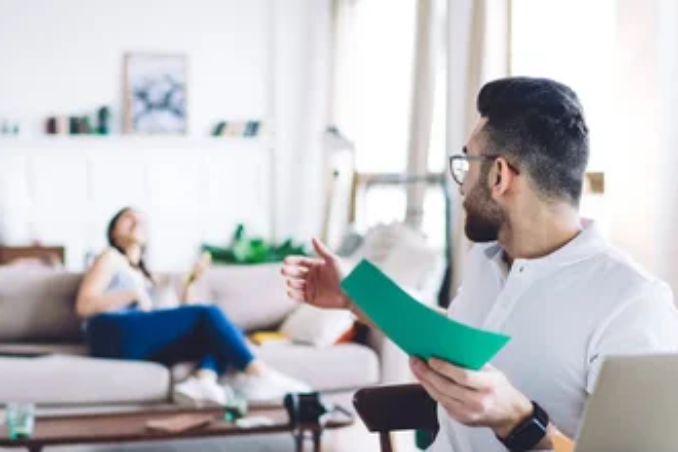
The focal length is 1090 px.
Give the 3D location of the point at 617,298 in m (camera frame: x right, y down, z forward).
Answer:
(0.49, 0.13, 1.90)

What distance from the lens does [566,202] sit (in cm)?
203

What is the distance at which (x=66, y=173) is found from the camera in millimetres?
8783

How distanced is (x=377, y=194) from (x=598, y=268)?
6.51 m

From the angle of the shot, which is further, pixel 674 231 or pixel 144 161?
pixel 144 161

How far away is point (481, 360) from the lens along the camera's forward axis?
1.35 metres

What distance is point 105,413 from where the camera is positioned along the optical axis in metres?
4.24

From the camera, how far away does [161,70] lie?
9058 mm

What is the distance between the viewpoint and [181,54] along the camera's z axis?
9125mm

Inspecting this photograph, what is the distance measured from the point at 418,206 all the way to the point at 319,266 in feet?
17.4

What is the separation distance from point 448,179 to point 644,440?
19.5 feet

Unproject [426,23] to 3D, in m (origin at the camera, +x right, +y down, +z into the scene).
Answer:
(0.59, -1.35, 7.37)

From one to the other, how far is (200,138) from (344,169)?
128 centimetres

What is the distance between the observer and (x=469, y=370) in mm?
1418

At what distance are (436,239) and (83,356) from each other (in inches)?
125

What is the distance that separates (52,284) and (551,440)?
3920mm

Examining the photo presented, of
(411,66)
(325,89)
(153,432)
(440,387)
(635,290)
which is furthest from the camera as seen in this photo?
(325,89)

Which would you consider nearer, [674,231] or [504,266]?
[504,266]

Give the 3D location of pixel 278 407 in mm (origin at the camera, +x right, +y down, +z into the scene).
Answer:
(-243, 729, 4331)

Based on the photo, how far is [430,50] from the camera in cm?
736

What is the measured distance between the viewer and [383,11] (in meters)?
8.78

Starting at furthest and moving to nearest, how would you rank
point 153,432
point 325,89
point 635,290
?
point 325,89
point 153,432
point 635,290

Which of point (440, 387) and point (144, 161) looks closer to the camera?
point (440, 387)
